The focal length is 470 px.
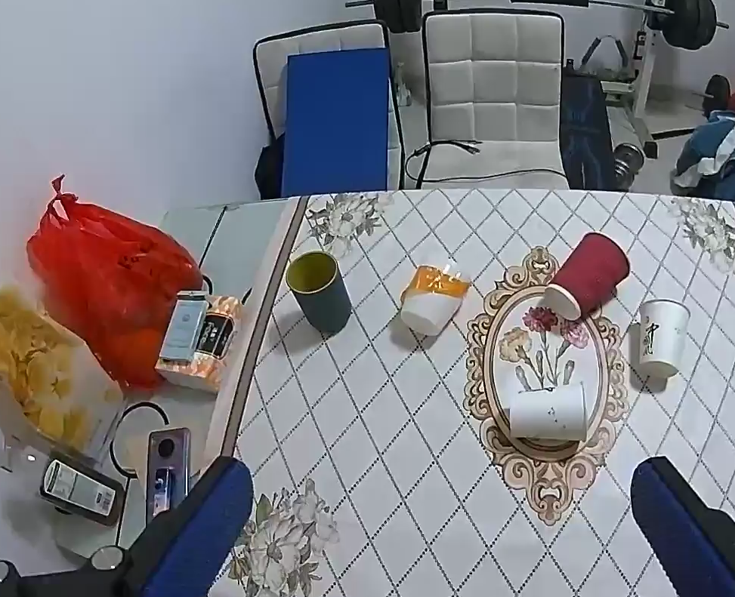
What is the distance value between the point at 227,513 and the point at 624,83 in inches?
104.44

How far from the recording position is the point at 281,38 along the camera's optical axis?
1.234 m

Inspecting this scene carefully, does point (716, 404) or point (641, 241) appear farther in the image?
point (641, 241)

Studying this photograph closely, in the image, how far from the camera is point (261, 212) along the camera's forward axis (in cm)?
89.0

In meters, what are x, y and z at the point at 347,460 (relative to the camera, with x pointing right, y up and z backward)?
(-0.029, -0.203, -0.565)

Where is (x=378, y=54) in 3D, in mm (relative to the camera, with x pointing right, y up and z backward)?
(8, 689, -1188)

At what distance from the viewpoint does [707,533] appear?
0.196ft

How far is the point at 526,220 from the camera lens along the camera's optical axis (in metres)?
0.747

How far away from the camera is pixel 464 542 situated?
1.556 ft

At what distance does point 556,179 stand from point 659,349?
2.814 ft

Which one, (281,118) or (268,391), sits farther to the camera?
(281,118)

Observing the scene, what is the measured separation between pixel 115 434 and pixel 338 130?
0.959 metres

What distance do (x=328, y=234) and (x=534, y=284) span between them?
36.0 cm

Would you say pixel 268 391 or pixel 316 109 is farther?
pixel 316 109

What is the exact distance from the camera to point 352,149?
1251 millimetres

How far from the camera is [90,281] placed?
0.600 metres

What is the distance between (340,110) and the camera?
4.057 feet

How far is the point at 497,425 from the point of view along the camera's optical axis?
551 mm

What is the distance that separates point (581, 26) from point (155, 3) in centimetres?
205.5

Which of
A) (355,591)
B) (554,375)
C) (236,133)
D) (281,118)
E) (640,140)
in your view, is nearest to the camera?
(355,591)

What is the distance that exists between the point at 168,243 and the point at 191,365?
22.4 centimetres

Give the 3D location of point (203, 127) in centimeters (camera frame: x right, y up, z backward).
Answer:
(-42.3, 42.9, -106.6)

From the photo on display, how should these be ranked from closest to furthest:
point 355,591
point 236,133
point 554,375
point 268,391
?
point 355,591 < point 554,375 < point 268,391 < point 236,133
